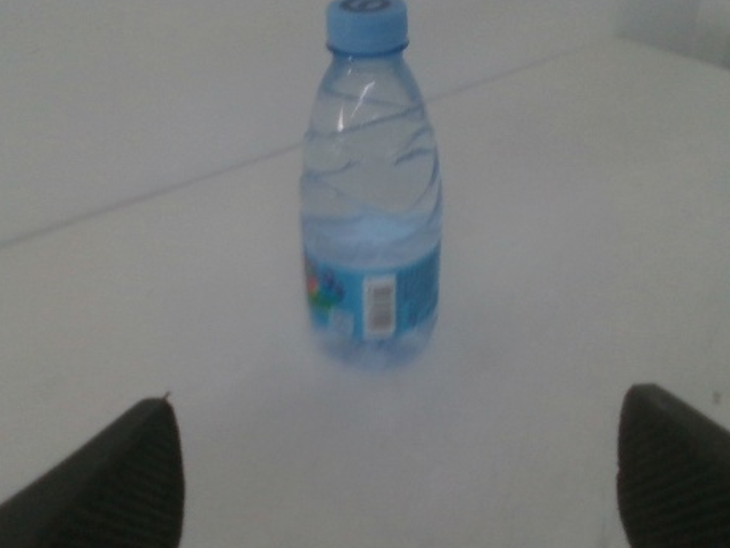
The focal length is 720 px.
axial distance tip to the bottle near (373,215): 17.8 cm
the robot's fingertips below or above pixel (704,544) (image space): above
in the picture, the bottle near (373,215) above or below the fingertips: above
